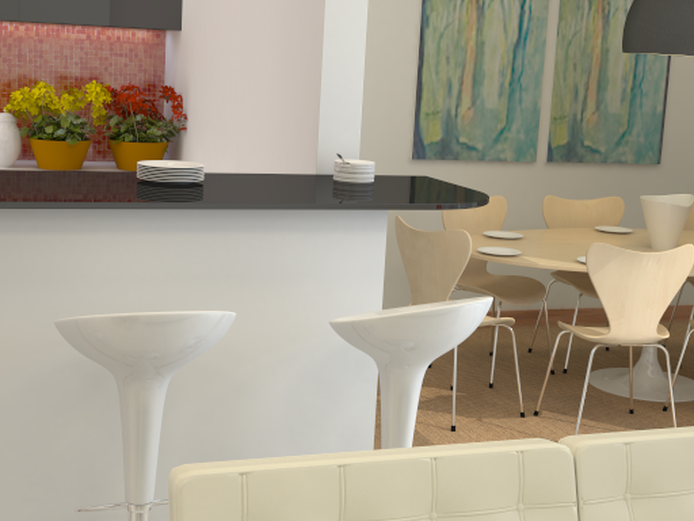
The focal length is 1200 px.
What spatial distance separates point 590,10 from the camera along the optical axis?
7264 millimetres

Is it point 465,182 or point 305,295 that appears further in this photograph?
point 465,182

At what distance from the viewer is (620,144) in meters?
7.51

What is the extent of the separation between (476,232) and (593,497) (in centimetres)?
419

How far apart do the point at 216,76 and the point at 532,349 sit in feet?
8.36

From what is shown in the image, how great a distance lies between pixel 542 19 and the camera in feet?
23.5

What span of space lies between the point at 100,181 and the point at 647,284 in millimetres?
2560

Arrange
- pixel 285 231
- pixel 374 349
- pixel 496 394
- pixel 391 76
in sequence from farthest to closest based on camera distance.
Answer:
1. pixel 391 76
2. pixel 496 394
3. pixel 285 231
4. pixel 374 349

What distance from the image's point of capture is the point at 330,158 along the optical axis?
13.8 ft

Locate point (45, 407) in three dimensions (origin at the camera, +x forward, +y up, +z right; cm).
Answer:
(338, -41, -85)

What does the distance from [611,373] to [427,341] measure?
355 cm

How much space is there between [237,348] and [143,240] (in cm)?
43

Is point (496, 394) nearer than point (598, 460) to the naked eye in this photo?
No

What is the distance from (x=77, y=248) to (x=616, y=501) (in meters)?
1.68

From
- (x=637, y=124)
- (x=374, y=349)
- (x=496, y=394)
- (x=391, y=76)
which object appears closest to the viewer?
(x=374, y=349)

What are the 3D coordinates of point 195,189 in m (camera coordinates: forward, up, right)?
(3.60, 0.21, -0.45)

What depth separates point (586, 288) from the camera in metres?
6.47

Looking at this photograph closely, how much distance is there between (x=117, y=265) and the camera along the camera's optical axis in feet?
11.1

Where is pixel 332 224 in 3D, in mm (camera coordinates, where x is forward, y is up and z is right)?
(3584, 108, -43)

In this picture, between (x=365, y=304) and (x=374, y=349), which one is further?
(x=365, y=304)

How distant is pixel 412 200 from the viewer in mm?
3633

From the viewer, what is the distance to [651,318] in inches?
206

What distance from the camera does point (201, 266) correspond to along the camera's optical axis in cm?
346
